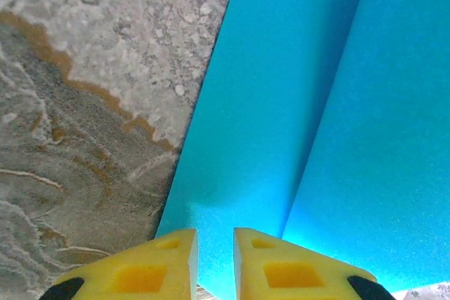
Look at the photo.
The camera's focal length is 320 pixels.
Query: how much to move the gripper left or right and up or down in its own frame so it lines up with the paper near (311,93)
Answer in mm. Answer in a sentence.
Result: To center the paper near (311,93) on the tool axis, the gripper moves 31 millimeters right and 37 millimeters up.
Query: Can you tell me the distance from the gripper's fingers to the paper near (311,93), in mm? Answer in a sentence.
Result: Measured from the fingertips, the paper near (311,93) is 56 millimeters away.
